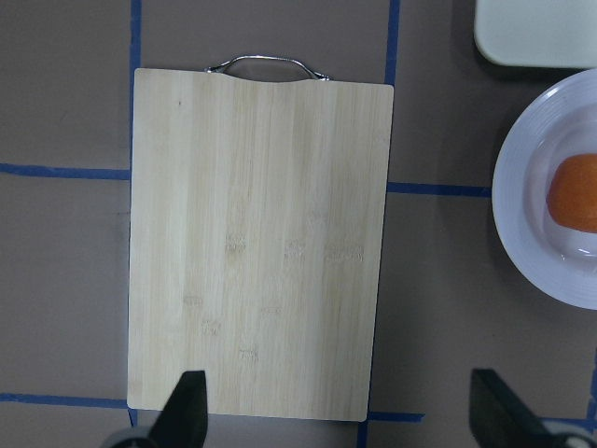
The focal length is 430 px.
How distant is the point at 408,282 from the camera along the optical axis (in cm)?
43.5

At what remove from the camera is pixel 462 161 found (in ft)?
1.389

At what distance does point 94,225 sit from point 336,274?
24.3 centimetres

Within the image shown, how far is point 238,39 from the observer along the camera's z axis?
40.7cm

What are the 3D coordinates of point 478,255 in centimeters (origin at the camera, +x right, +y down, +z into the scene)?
(17.9, 3.0, 43.4)

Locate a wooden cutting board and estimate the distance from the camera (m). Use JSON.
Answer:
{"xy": [261, 243], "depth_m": 0.420}

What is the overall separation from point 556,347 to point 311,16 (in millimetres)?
411

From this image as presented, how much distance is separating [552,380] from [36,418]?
539mm

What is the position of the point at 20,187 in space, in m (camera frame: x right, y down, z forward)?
(-0.274, -0.038, 0.422)

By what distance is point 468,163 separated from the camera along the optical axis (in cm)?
42.4

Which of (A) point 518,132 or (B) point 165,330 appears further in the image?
(B) point 165,330

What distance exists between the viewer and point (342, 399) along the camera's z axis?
439 mm

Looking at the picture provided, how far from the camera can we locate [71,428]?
0.451 meters

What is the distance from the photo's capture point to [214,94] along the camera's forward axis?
40.5 cm

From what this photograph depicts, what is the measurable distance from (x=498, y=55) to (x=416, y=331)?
0.913 ft

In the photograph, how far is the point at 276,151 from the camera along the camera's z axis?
1.347 ft

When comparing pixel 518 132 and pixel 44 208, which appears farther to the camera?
pixel 44 208
